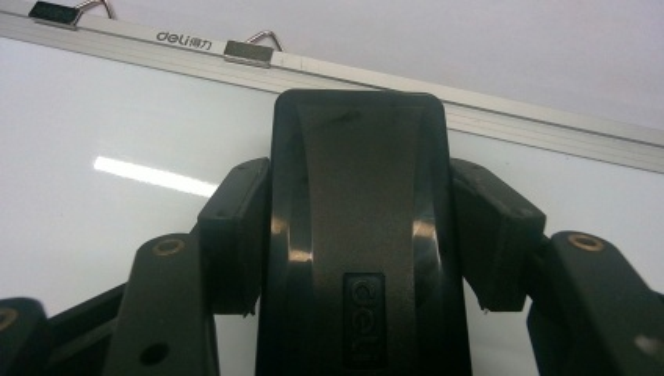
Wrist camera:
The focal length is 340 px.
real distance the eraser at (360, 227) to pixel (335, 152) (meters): 0.022
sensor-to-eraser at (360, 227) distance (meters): 0.082
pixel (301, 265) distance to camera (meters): 0.080
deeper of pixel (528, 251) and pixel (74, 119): pixel (74, 119)
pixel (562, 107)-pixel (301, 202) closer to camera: pixel (301, 202)
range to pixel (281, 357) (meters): 0.075
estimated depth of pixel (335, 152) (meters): 0.091
